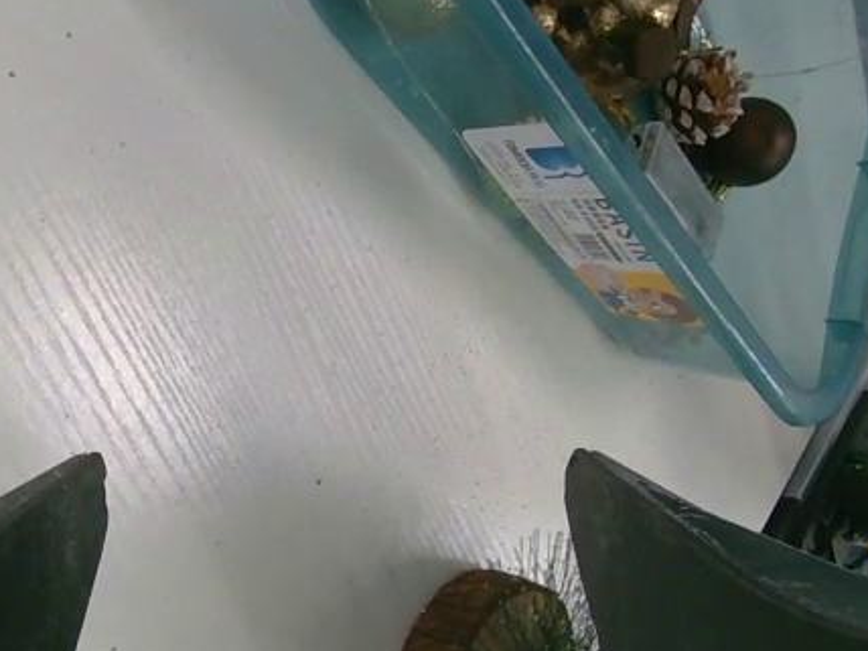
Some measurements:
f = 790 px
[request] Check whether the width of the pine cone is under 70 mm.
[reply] Yes.
